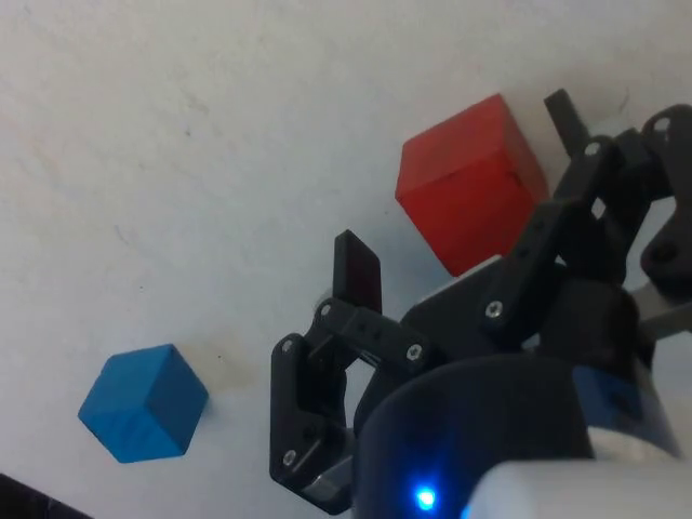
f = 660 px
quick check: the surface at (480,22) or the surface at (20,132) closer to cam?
surface at (480,22)
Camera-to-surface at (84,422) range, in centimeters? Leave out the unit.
39.5
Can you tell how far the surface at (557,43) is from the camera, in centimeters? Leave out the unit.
27.1
